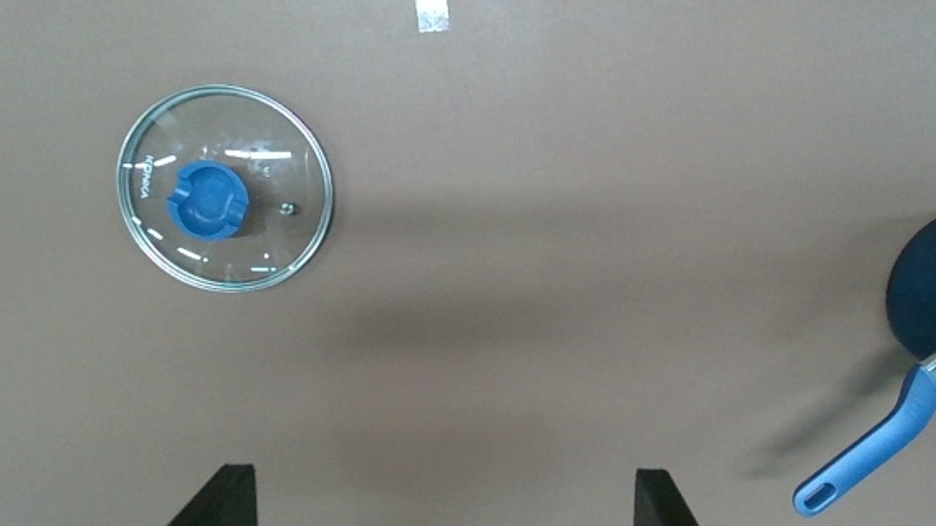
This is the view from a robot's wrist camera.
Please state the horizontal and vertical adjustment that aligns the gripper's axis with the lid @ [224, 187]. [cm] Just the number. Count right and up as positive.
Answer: (-20.0, 7.1)
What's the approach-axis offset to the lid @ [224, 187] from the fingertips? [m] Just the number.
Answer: 0.349
